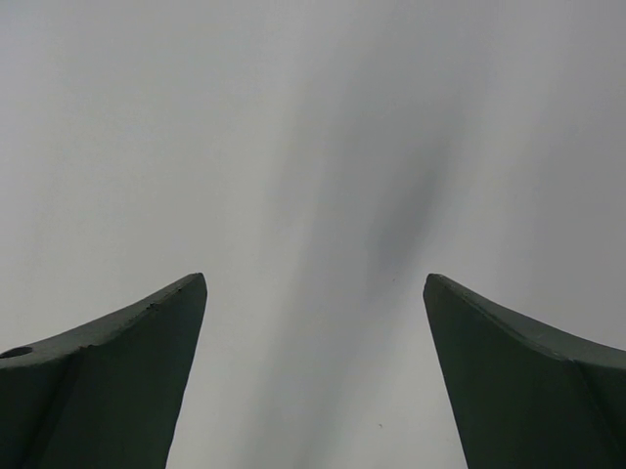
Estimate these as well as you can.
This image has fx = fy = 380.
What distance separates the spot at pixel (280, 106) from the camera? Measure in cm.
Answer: 36.1 cm
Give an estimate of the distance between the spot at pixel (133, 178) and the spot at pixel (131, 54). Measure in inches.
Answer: 5.2 in
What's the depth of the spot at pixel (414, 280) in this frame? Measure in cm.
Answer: 32.4 cm
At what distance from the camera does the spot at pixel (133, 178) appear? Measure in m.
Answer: 0.402 m
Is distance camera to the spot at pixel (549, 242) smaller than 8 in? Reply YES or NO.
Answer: NO
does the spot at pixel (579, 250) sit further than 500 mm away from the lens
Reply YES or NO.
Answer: NO
